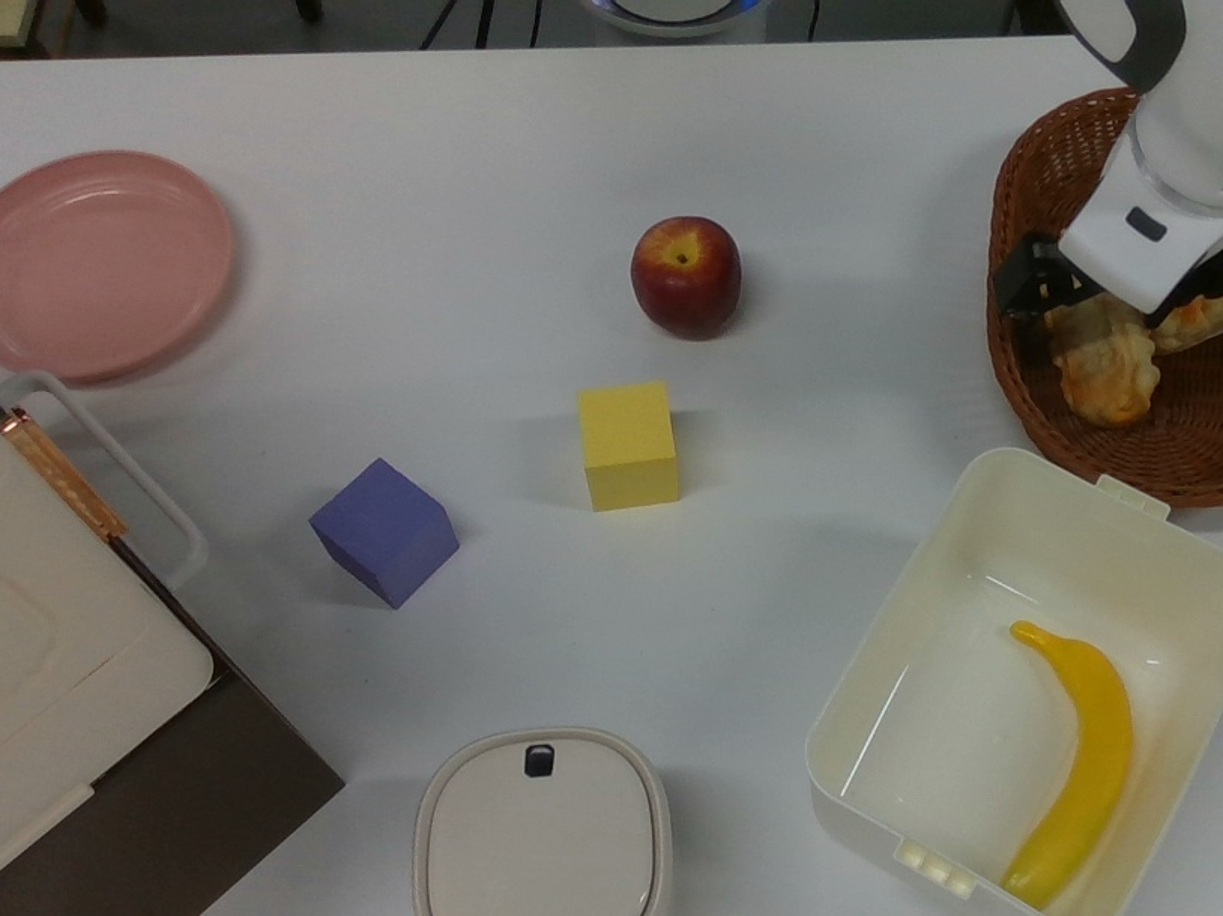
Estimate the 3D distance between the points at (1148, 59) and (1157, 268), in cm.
10.6
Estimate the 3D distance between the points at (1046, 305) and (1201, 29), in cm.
25.1
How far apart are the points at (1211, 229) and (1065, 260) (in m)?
0.12
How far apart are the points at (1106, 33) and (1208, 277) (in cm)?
25.3
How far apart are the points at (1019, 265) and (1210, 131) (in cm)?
19.4
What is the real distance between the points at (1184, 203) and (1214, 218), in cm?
1.9
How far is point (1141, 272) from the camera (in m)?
0.70
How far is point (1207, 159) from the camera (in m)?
0.67
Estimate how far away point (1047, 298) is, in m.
0.85
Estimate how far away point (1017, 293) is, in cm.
83.3
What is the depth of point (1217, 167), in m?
0.67
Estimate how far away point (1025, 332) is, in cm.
89.3
